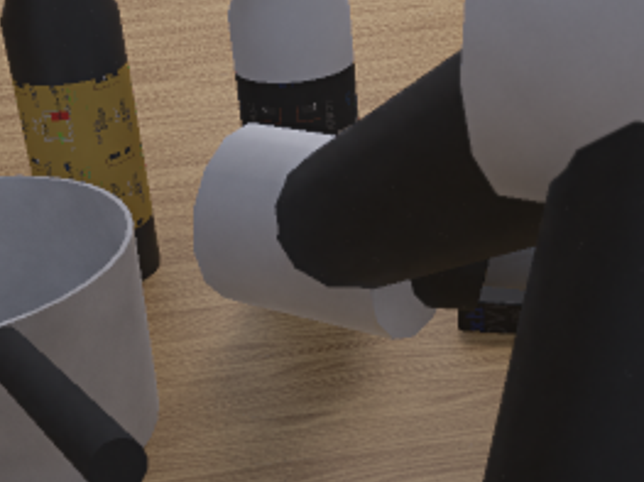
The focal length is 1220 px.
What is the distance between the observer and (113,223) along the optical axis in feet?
2.298

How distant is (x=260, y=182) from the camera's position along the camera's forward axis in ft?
1.778

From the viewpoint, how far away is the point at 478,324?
74.3 centimetres

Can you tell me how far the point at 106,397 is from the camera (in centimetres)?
62.8

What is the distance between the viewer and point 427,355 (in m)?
0.728
